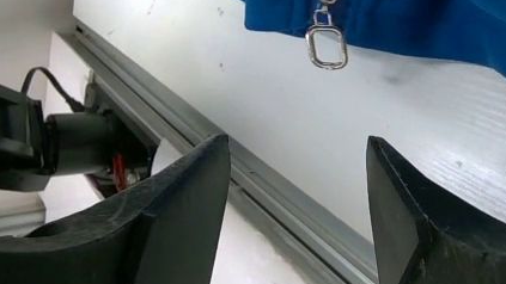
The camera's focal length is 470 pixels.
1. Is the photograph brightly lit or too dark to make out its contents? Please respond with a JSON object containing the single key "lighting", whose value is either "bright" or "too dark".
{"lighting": "bright"}
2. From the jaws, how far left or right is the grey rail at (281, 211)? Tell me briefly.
Best guess: 0.015 m to the left.
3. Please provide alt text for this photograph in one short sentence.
A gripper's two jaws are open above a white surface, with blue fabric and a metal zip pull at the top.
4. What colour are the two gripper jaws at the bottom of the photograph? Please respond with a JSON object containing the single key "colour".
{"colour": "black"}
